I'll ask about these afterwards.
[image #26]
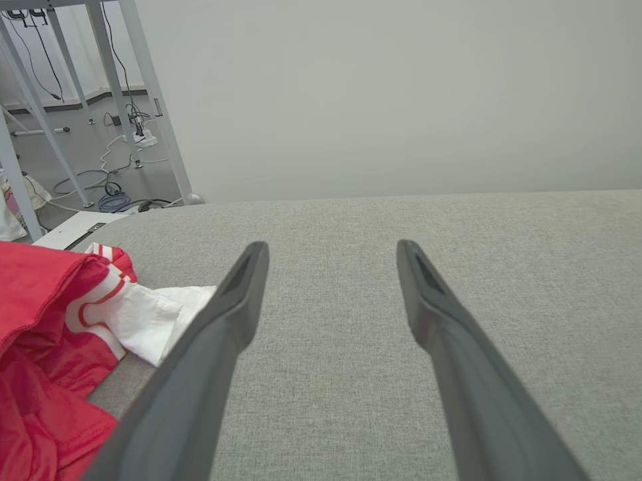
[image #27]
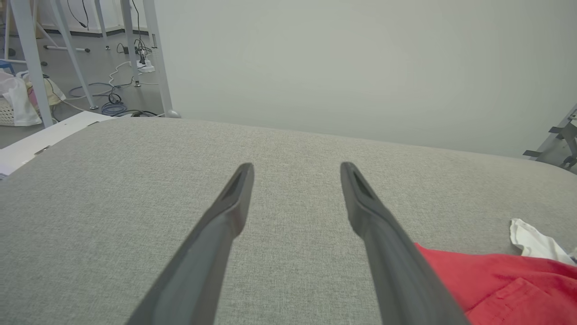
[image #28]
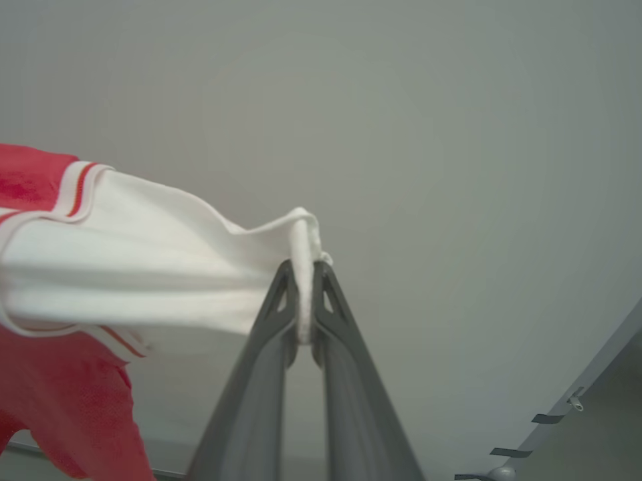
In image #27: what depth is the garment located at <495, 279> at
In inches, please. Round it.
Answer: 8 inches.
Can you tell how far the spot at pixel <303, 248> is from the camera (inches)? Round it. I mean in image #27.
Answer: 9 inches.
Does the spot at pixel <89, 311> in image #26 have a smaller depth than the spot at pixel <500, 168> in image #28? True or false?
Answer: True.
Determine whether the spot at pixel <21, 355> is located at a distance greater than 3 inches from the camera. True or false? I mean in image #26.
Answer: True.
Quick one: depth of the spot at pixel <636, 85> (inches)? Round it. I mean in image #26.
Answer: 21 inches.
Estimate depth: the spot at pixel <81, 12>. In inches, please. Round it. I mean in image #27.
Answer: 70 inches.
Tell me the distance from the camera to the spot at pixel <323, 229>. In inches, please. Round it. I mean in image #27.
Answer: 9 inches.
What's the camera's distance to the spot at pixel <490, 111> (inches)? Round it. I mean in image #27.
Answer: 24 inches.
